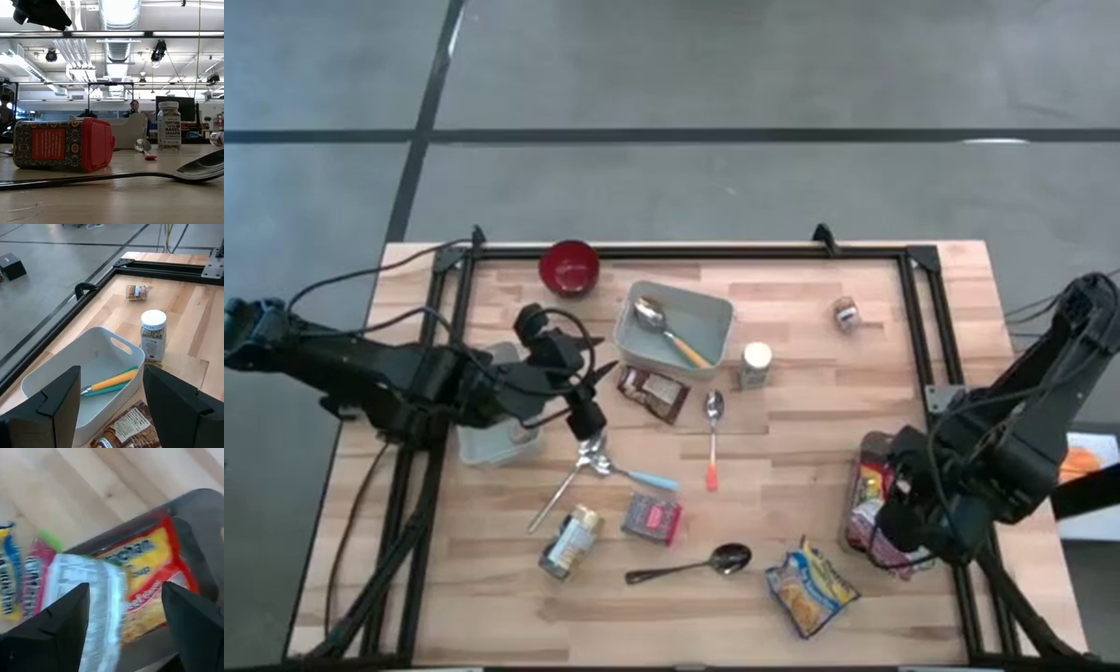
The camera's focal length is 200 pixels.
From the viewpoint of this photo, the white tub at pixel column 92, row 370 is 17.0 inches away.
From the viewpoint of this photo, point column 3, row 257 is 117.9 inches away.
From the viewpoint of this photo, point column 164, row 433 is 3.3 inches away.
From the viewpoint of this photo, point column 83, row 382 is 16.3 inches away.
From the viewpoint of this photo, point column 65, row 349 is 15.2 inches away.
